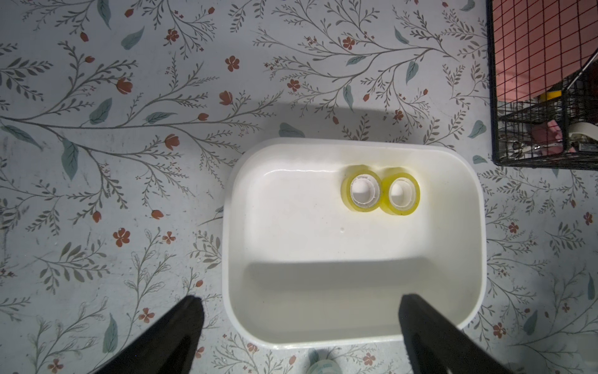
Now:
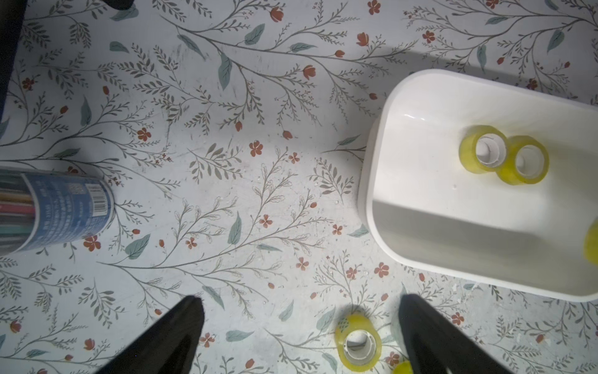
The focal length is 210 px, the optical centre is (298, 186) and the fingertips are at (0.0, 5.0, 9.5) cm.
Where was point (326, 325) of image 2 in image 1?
out of view
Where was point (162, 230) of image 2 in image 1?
[14, 360]
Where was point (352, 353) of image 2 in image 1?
out of view
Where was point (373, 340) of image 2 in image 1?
out of view
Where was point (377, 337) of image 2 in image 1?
out of view
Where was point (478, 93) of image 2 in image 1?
[329, 149]
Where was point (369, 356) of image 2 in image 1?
out of view
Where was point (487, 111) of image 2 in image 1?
[350, 157]
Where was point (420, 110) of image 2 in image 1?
[289, 164]
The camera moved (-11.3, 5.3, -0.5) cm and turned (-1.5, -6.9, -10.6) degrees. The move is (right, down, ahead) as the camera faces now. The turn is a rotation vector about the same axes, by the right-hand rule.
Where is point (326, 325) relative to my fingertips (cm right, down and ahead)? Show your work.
In image 1: out of view, so can't triangulate
Depth ≈ 24.5 cm
Right of the camera ≈ 3.2 cm
Down from the camera ≈ 15.2 cm
From the fingertips = (right, down, depth) - fingertips = (3.2, 15.2, 24.5) - (0.0, 5.0, 9.5) = (3.2, 10.2, 15.0) cm
Between the fingers? no
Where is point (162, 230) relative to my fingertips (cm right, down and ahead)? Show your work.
In image 1: (14, 360)
Lens distortion: small
Without the rotation = (14, 360) rotated by (1.5, 6.9, 10.6) degrees = (58, 284)
Disparity in x = 58 - 162 = -104 px
Pixels from centre = 58 - 298 = -240 px
Depth = (focal length · move right - pixels from centre · move ahead) / disparity = (210 · (-11.3) - (-240) · (-0.5)) / (-104) = (-2373 - 120) / (-104) = -2493 / (-104) = 24.0 cm
Right of the camera ≈ -15.6 cm
Down from the camera ≈ 4.7 cm
From the fingertips = (right, down, depth) - fingertips = (-15.6, 4.7, 24.0) - (0.0, 5.0, 9.5) = (-15.6, -0.3, 14.5) cm
Between the fingers? no
